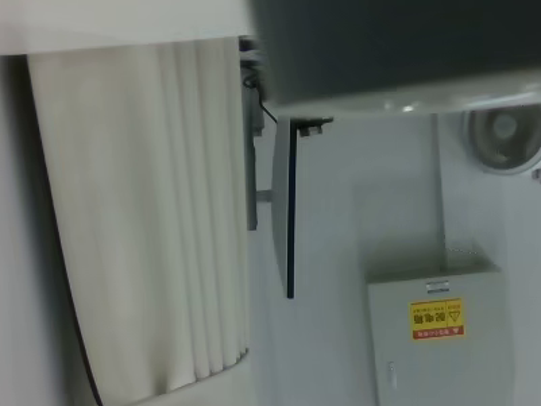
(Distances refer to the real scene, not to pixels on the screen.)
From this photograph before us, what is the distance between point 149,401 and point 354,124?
227.1cm

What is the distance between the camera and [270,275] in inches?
115.86

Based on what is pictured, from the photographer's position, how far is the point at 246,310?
0.823 meters

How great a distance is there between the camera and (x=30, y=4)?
1.626 feet

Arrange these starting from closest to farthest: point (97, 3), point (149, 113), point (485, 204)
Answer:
point (97, 3) < point (149, 113) < point (485, 204)

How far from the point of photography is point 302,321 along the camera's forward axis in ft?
10.026

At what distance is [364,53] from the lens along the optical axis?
0.065 metres

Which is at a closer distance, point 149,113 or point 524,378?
point 149,113

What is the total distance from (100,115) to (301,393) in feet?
8.310

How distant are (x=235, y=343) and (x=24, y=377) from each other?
0.203 meters

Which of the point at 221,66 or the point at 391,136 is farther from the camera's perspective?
the point at 391,136

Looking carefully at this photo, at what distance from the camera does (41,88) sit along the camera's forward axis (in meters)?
0.703

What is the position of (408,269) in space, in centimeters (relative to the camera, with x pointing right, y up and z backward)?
(50.4, -24.2, -297.7)

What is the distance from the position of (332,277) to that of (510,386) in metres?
0.765

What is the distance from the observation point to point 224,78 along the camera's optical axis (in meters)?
0.781

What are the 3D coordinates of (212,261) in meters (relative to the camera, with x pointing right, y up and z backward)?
(-0.054, -0.054, -0.769)

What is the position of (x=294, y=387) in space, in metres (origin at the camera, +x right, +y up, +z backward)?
(0.092, -0.706, -3.094)

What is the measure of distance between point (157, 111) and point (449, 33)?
0.662 m

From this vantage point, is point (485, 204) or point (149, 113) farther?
point (485, 204)

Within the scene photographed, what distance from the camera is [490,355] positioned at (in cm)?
294.8

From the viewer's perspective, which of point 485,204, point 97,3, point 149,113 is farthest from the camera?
point 485,204

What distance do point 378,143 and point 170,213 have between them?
2269 millimetres

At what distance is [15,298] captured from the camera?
0.693 metres
